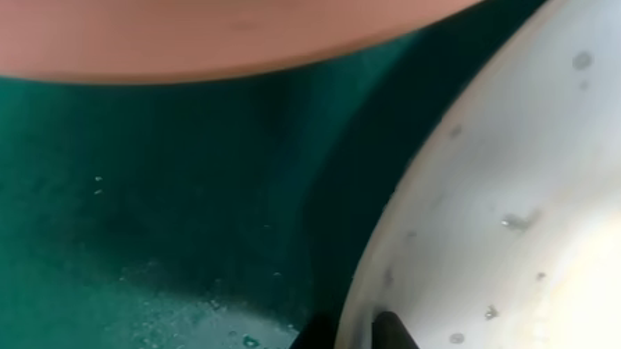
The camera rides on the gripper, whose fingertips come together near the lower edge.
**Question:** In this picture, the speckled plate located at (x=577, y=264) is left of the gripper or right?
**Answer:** right

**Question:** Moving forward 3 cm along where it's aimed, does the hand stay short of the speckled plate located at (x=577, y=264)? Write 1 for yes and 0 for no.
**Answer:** 0

